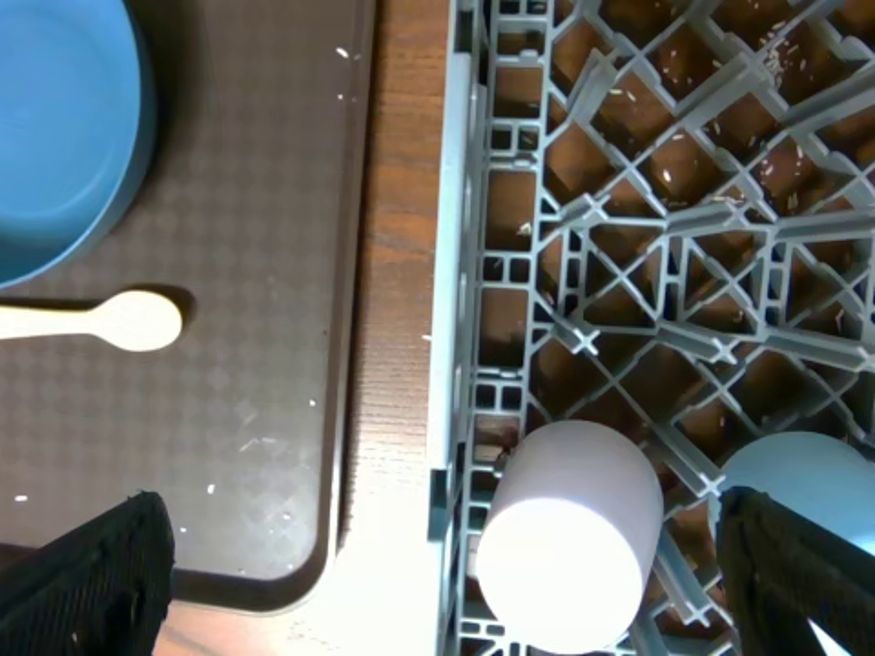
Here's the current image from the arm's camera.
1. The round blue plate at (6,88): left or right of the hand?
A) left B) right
A)
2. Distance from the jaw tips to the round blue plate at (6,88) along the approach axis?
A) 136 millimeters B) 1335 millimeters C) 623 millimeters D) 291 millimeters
D)
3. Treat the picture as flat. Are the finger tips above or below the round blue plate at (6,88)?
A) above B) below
B)
